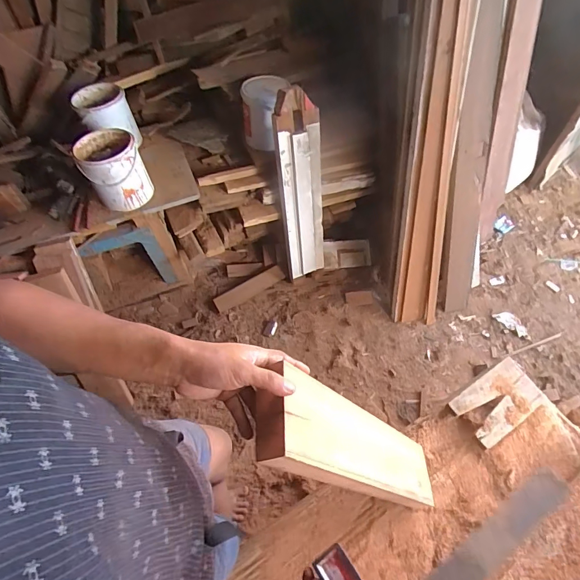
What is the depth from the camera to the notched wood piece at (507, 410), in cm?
87.5
